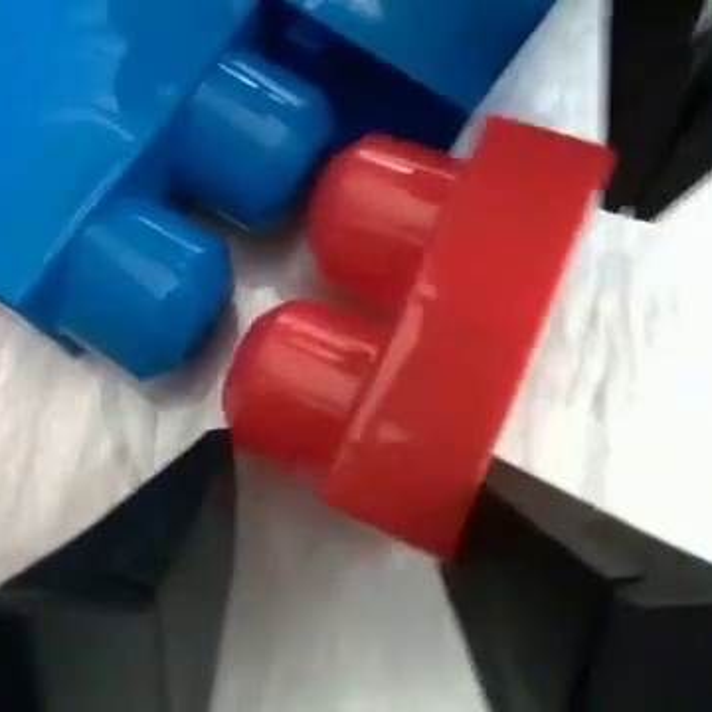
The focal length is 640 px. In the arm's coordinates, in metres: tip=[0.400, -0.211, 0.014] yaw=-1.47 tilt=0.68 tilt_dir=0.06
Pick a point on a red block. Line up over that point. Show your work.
Red block: at (453, 319)
Where the gripper would land: (325, 461)
Error right in the image ≈ 0.012 m
Error up in the image ≈ 0.013 m
Image right, in the arm's axes = (cos(yaw), sin(yaw)) = (cos(-1.47), sin(-1.47)) = (0.101, -0.995)
Image up, in the arm's axes = (-sin(yaw), cos(yaw)) = (0.995, 0.101)
Move = error right × image right + error up × image up = 0.012 × (0.101, -0.995) + 0.013 × (0.995, 0.101) = (0.014, -0.011) m
Goal = tip + move = (0.400, -0.211) + (0.014, -0.011) = (0.414, -0.222) m
Distance to move = √(0.014² + (-0.011)²) = 0.018 m
Lined up before the move (within 0.02 m)? 0.018 < 0.02, so yes
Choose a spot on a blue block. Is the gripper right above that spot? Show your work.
Blue block: at (109, 139)
Where the gripper would land: (325, 461)
Error right in the image ≈ -0.036 m
Error up in the image ≈ 0.046 m
Image right, in the arm's axes = (cos(yaw), sin(yaw)) = (cos(-1.47), sin(-1.47)) = (0.101, -0.995)
Image up, in the arm's axes = (-sin(yaw), cos(yaw)) = (0.995, 0.101)
Move = error right × image right + error up × image up = -0.036 × (0.101, -0.995) + 0.046 × (0.995, 0.101) = (0.042, 0.040) m
Goal = tip + move = (0.400, -0.211) + (0.042, 0.040) = (0.442, -0.171) m
Distance to move = √(0.042² + 0.040²) = 0.058 m
Lined up (within 0.02 m)? 0.058 ≥ 0.02, so no
